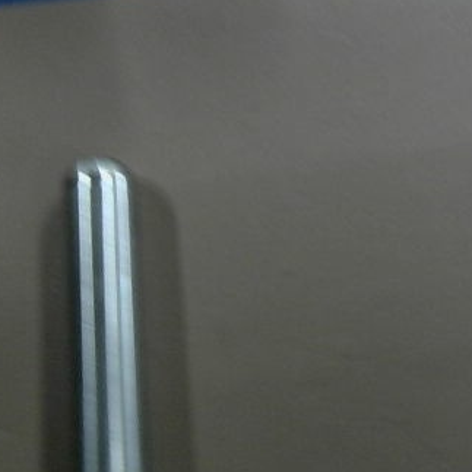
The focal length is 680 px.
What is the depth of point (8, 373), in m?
0.23
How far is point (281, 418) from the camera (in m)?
0.23
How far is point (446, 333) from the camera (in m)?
0.24
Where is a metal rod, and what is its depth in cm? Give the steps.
Location: (113, 468)
Opposite edges: (79, 334), (134, 332)
Apparent span = sqrt((134 - 79)^2 + (334 - 332)^2) = 55 px
Real span ≈ 1.8 cm
Depth = focal length * real span / apparent span = 680 * 1.8 / 55 = 22.3 cm
